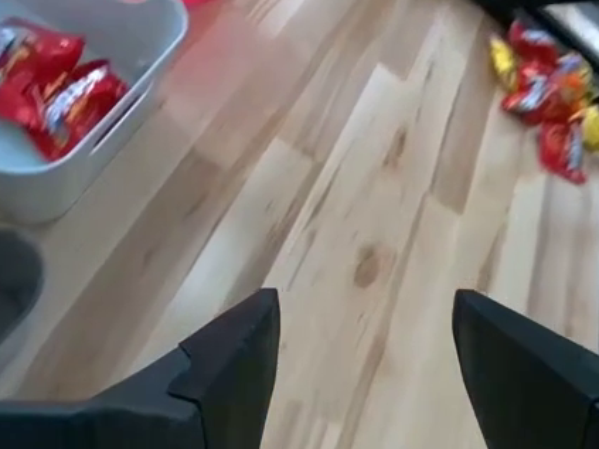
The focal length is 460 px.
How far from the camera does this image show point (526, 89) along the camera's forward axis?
49.5cm

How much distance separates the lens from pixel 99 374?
0.249 m

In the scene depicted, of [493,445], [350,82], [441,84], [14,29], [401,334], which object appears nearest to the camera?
[493,445]

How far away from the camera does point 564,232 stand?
18.01 inches

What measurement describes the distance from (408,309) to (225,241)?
5.78 inches

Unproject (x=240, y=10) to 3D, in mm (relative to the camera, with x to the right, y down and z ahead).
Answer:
(-49, -178, 389)

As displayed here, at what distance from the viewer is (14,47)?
268 mm

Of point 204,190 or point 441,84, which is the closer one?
point 204,190

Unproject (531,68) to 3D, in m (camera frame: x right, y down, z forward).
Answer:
(0.264, -0.177, 0.505)

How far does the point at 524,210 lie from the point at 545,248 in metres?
0.043

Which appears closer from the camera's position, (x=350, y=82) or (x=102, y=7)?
(x=102, y=7)

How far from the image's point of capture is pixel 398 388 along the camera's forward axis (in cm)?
31.6

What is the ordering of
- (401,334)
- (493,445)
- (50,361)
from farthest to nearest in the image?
(401,334) > (50,361) > (493,445)

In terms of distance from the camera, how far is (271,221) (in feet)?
1.070

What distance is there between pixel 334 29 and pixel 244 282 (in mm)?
263

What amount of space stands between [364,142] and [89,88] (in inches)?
8.38

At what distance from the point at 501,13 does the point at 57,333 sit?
57.6cm

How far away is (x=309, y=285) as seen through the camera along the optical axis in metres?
0.319

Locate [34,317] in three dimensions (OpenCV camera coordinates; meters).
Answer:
(-0.138, 0.049, 0.248)

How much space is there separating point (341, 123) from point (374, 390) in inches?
8.42

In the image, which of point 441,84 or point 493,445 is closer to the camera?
point 493,445

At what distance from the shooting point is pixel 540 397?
68 mm

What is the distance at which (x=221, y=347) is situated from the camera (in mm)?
74
